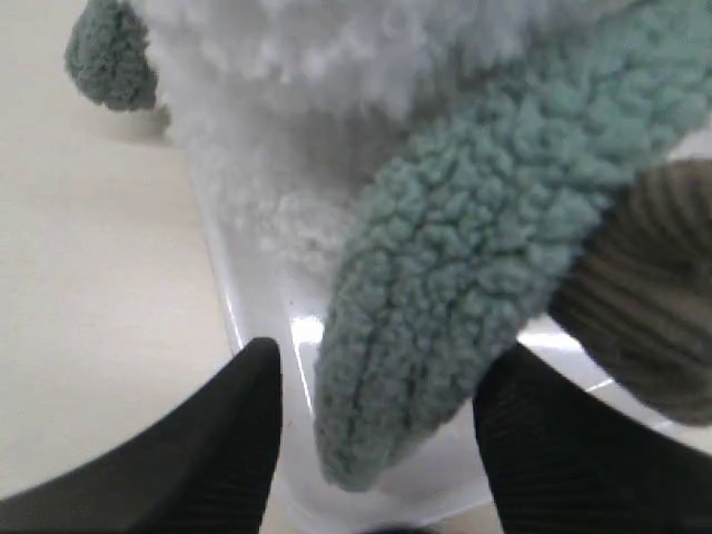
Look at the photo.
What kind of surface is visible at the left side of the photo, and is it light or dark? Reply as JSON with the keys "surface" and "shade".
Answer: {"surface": "plain flat surface", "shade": "light"}
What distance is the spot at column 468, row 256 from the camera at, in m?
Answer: 0.085 m.
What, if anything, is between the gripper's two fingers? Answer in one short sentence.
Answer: The end of a fuzzy, grey-green soft item is between the fingers.
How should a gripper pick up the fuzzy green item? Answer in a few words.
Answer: Pinch a fold of the fabric
